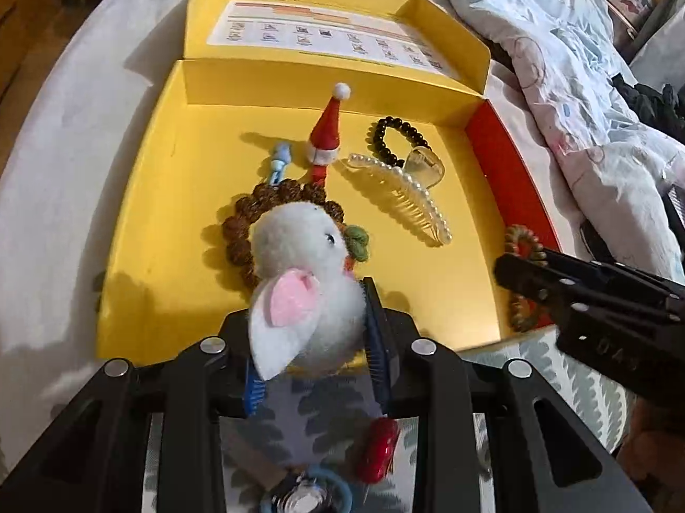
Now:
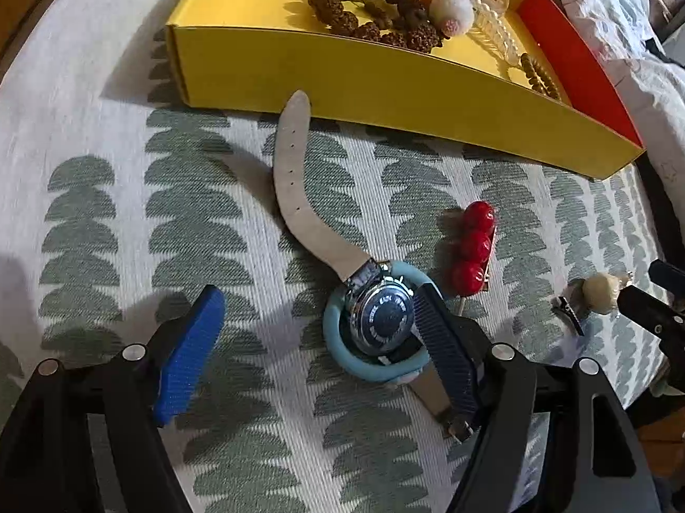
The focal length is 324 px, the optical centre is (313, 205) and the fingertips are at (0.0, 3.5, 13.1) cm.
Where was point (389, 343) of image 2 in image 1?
out of view
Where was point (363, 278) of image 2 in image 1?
[283, 487]
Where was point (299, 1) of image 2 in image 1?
[216, 223]
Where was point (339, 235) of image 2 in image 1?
[265, 457]
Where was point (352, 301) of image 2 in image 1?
[277, 500]
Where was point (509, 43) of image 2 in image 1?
[440, 224]
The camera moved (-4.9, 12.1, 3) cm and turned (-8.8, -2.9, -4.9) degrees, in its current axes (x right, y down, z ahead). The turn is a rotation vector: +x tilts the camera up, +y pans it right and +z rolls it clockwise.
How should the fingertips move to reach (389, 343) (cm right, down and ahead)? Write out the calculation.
Match in image 1: out of view, so can't triangulate
Depth ≈ 14.0 cm
Right of the camera ≈ 3.6 cm
Down from the camera ≈ 6.5 cm
From the fingertips = (right, down, depth) − fingertips = (3.6, 6.5, 14.0) − (0.0, 3.5, 13.1) = (3.6, 3.0, 0.9) cm
Between the fingers? no
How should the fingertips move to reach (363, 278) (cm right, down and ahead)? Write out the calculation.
Match in image 1: (283, 487)
Lens distortion: too large to triangulate
Depth ≈ 14.4 cm
Right of the camera = (x − centre x) × depth / focal length = (363 − 313) × 14.4 / 324 = 2.2 cm
Down from the camera = (y − centre y) × depth / focal length = (278 − 205) × 14.4 / 324 = 3.2 cm
From the fingertips = (right, down, depth) − fingertips = (2.2, 3.2, 14.4) − (0.0, 3.5, 13.1) = (2.2, -0.3, 1.3) cm
Between the fingers? maybe
